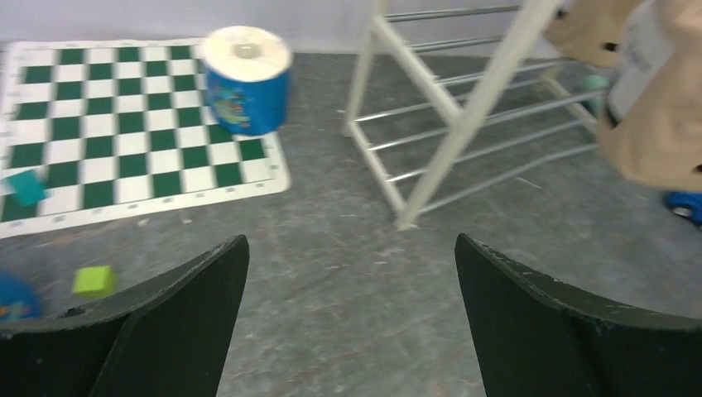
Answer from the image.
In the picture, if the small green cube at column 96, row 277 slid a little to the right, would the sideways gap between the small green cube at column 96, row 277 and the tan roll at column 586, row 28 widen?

no

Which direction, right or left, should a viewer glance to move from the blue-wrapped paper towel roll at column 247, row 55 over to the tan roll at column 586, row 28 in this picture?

right

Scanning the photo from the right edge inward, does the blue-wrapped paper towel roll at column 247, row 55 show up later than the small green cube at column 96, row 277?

no

